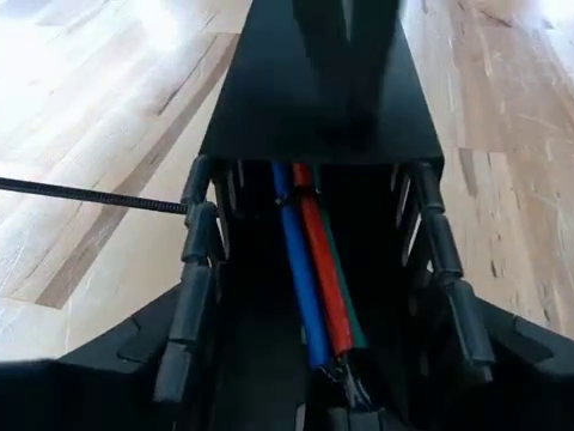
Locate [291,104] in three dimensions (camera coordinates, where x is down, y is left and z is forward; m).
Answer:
(-0.028, -0.001, 0.098)

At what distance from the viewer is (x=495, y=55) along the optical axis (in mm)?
211

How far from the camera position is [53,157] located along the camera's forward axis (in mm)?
169

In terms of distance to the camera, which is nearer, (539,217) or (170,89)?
(539,217)

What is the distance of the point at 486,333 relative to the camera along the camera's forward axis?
0.067 m

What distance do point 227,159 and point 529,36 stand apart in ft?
0.738

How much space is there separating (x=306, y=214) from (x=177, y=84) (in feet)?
0.494

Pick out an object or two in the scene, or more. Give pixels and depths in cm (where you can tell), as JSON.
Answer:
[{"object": "cables", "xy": [330, 281]}, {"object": "lid", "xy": [309, 97], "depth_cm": 9.9}]

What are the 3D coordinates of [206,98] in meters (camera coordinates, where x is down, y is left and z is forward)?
(-0.060, 0.042, 0.198)

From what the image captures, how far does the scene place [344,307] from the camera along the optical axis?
8.1 centimetres

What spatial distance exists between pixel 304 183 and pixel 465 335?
0.160 ft

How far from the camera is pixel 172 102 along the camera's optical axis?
0.197m

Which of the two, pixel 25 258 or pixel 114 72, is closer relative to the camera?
pixel 25 258

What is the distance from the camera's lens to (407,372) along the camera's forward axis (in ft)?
0.308

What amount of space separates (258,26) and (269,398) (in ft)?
0.362

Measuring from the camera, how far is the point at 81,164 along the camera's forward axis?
164 millimetres

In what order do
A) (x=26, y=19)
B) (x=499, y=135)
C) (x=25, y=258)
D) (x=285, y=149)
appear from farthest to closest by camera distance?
(x=26, y=19)
(x=499, y=135)
(x=25, y=258)
(x=285, y=149)

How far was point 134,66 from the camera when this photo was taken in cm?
22.4
